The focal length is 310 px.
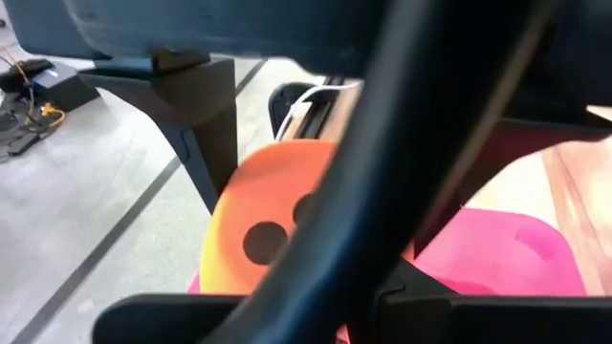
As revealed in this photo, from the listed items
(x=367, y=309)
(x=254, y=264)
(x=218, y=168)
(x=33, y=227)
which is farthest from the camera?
(x=33, y=227)

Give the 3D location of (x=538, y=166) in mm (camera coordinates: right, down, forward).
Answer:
(207, -7, 276)

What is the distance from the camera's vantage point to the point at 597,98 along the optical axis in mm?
70

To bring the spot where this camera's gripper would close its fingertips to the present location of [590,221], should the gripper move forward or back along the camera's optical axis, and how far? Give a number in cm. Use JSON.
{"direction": "forward", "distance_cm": 12.1}

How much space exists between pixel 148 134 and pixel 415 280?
225.0cm

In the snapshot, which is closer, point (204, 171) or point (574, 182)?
point (204, 171)

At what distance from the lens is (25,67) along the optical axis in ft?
8.03

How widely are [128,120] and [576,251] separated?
2489mm

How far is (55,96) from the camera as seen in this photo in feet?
7.60

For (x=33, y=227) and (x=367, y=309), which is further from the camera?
(x=33, y=227)

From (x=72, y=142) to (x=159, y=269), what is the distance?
4.669 feet

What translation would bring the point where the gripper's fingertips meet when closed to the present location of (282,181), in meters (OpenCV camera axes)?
(-0.021, -0.017, 0.016)

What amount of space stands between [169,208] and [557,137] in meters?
1.63

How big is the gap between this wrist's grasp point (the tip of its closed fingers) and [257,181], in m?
0.04

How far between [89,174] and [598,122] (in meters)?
2.20

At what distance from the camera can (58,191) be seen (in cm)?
173.0

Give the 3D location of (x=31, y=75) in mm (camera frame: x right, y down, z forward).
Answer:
(-2219, -791, 2453)

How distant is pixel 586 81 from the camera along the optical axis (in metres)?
0.07

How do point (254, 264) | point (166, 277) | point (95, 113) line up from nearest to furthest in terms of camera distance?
point (254, 264) < point (166, 277) < point (95, 113)

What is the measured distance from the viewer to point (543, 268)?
0.520 feet

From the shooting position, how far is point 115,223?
1.50 metres

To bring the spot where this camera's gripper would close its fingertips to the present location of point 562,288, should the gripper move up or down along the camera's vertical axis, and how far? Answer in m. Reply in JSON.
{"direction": "down", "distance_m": 0.036}

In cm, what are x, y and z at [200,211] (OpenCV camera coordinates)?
(-51.4, 17.5, 146.8)

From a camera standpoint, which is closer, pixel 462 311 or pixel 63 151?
pixel 462 311

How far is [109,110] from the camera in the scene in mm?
2333

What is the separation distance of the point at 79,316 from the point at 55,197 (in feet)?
2.84

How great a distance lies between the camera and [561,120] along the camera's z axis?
0.07 meters
